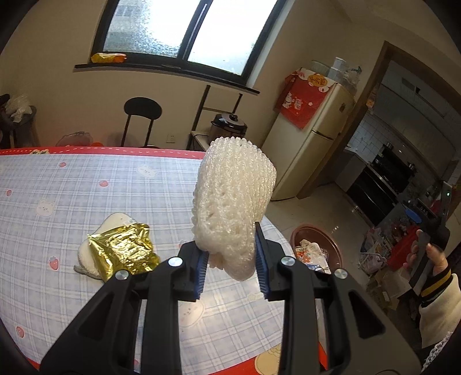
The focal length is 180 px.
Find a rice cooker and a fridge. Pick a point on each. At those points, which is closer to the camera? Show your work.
Rice cooker: pixel (224, 125), depth ≈ 122.2 cm
Fridge: pixel (295, 151), depth ≈ 155.2 cm
Comparison: 122.2 < 155.2
Answer: rice cooker
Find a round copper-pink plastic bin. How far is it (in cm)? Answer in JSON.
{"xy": [308, 232], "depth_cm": 61.9}
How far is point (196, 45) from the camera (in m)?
1.07
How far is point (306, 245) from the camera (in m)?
0.62
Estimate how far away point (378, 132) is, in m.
2.48
